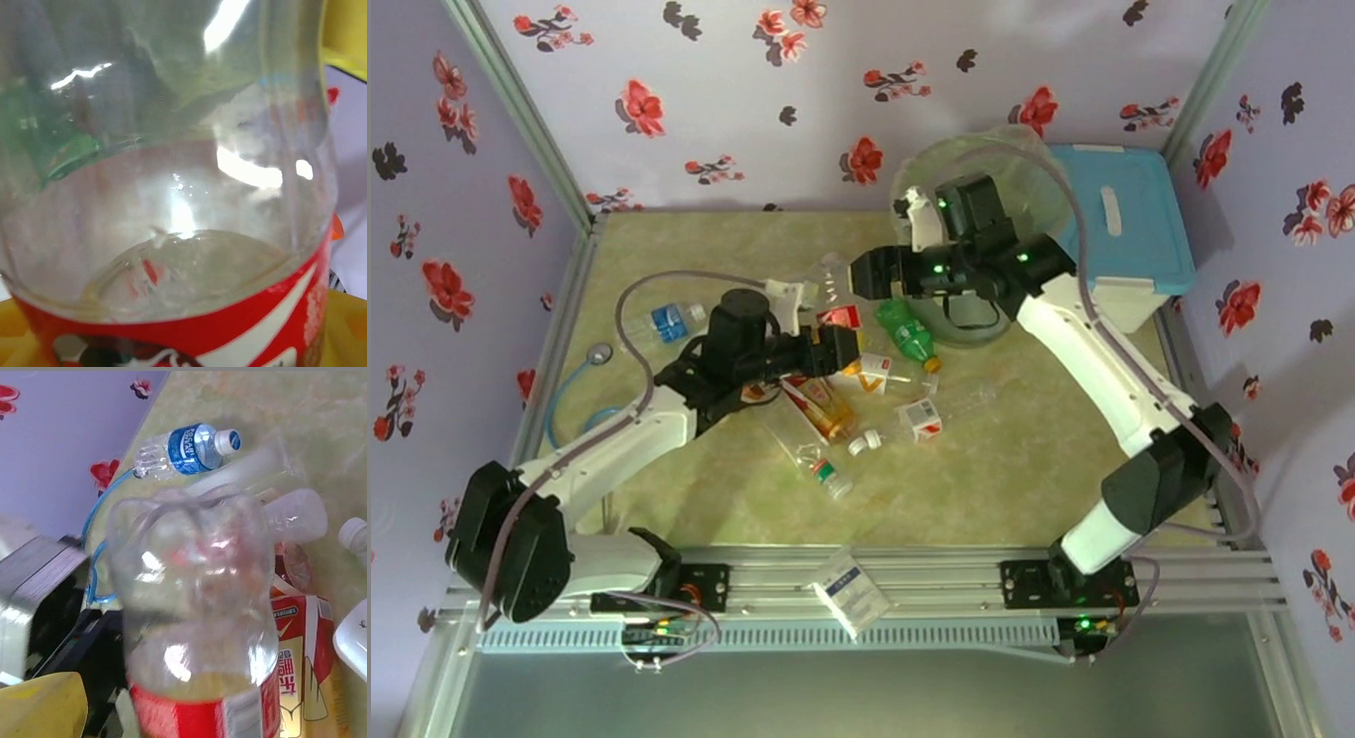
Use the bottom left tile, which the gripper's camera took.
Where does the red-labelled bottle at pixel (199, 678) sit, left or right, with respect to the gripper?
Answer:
left
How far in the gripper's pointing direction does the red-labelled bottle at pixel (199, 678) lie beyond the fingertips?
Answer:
0.032 m
